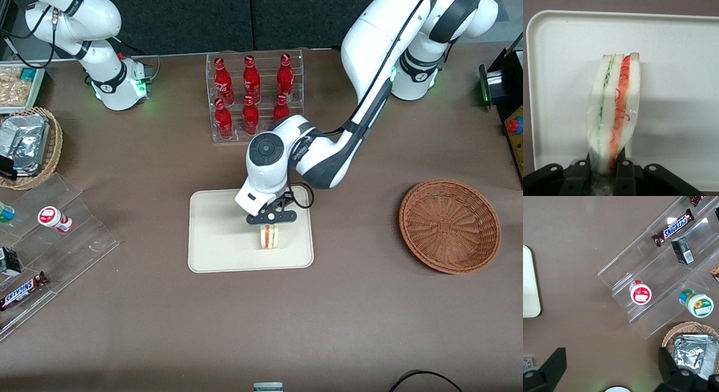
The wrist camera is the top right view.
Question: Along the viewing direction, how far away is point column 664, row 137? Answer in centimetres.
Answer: 25.4 centimetres

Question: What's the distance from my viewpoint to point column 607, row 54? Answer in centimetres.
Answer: 23.4 centimetres

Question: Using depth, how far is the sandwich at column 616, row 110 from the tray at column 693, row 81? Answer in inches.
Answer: 6.3 inches

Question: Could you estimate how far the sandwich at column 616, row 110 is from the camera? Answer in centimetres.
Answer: 13.2 centimetres

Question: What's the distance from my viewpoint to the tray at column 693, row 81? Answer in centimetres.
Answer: 24.1 centimetres

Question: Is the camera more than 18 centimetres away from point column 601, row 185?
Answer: no

